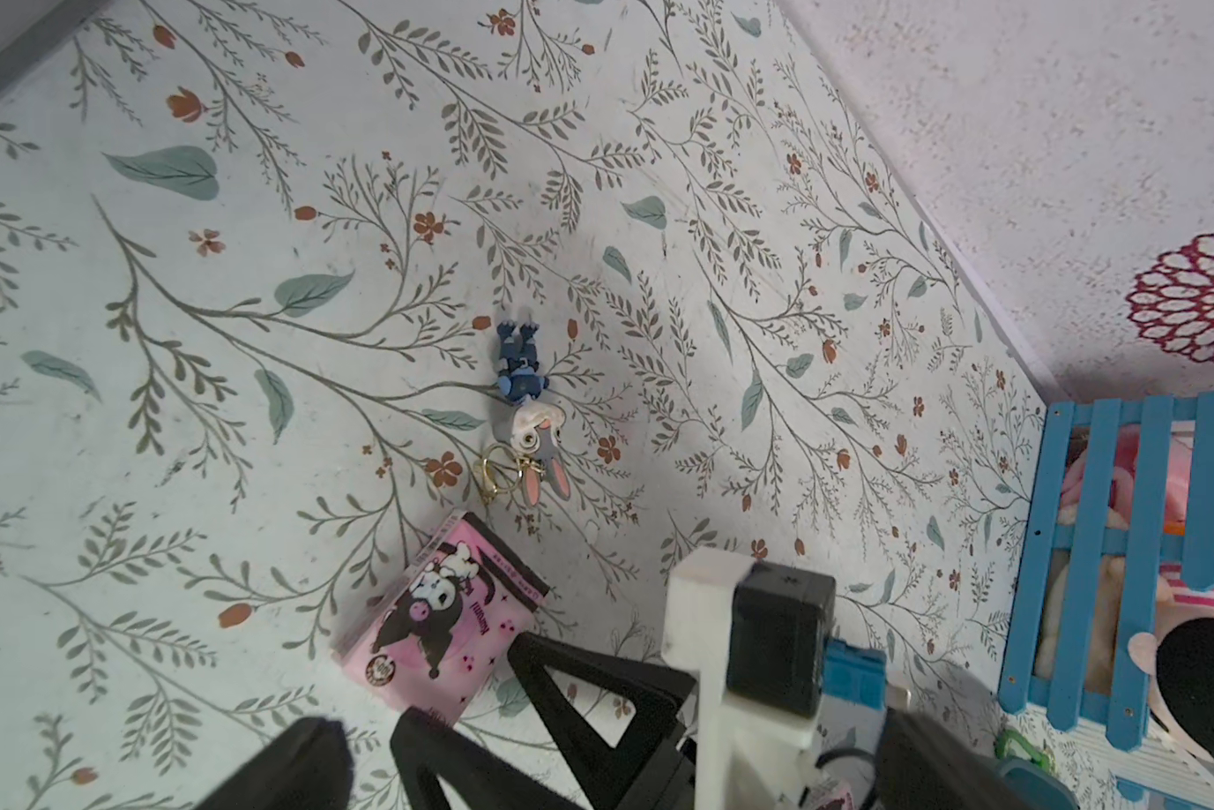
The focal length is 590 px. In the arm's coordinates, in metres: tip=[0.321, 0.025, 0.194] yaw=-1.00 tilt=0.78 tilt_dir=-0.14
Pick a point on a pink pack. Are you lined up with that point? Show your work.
Pink pack: at (420, 649)
Spot straight below the gripper: (397, 584)
Error right in the picture ≈ 0.009 m
Error up in the picture ≈ -0.023 m
Picture right, in the arm's axes = (cos(yaw), sin(yaw)) = (cos(-1.00), sin(-1.00)) = (0.540, -0.841)
Picture up, in the arm's axes = (-sin(yaw), cos(yaw)) = (0.841, 0.540)
Move = error right × picture right + error up × picture up = 0.009 × (0.540, -0.841) + (-0.023) × (0.841, 0.540) = (-0.014, -0.020) m
Goal = tip + move = (0.321, 0.025) + (-0.014, -0.020) = (0.307, 0.005) m
Length of the move = √((-0.014)² + (-0.020)²) = 0.024 m
Lined up (within 0.02 m)? 0.024 ≥ 0.02, so no
